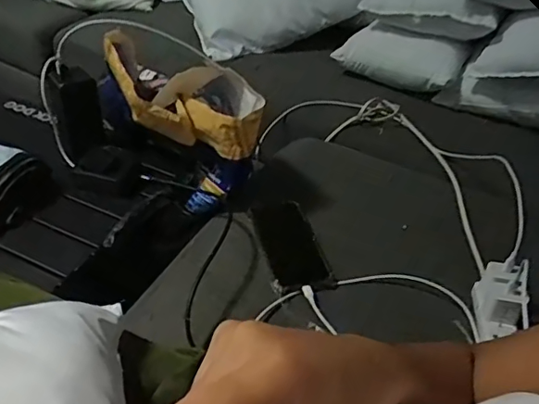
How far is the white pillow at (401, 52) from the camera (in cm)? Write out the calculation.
Edges: (334, 50), (456, 78)
True size ≈ 25.7 cm
Size in pixels = sqrt((456 - 334)^2 + (78 - 50)^2) = 125 px
Focal length ≈ 530 px
Distance from the camera = focal length * true size / size in pixels = 530 * 25.7 / 125 = 109.0 cm
